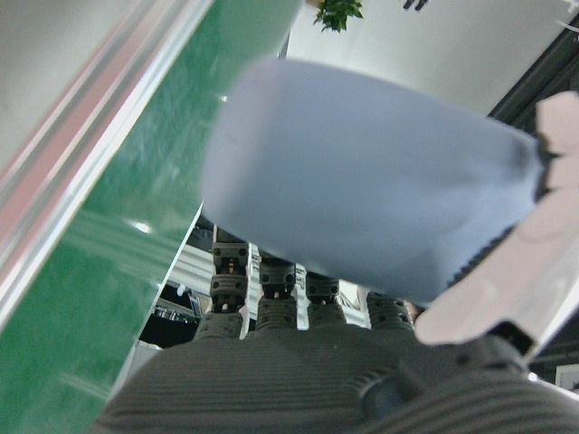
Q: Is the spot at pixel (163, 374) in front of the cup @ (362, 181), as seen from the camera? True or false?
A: True
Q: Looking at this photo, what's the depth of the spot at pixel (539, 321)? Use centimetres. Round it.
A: 10 centimetres from the camera.
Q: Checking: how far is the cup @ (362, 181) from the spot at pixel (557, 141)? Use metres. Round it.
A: 0.07 metres or so.
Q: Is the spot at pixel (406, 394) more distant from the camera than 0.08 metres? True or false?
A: True
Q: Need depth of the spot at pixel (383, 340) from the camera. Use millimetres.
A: Approximately 123 millimetres.
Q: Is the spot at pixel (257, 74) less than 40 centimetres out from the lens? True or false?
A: True
